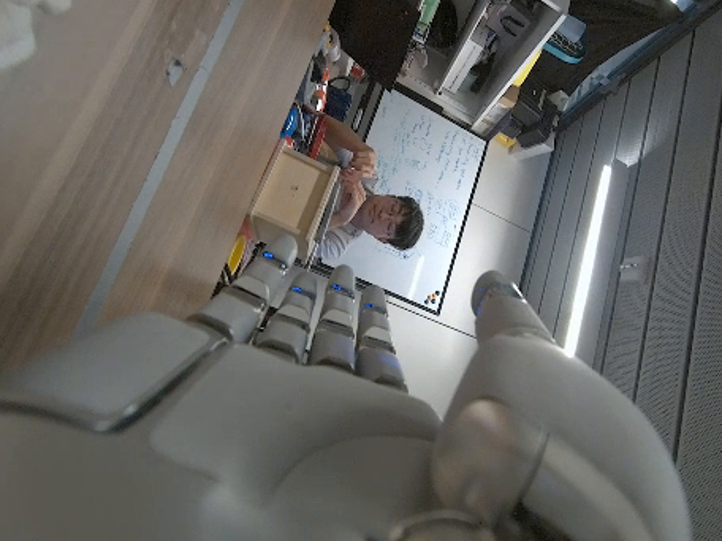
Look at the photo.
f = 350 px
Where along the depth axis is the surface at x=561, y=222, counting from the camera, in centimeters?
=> 223.0
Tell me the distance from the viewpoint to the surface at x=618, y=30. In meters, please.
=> 1.797
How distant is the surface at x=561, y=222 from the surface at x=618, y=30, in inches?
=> 39.8
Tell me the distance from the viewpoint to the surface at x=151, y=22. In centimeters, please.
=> 21.6
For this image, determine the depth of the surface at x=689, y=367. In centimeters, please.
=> 118.4
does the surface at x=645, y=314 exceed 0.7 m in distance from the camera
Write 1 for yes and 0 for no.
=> 1
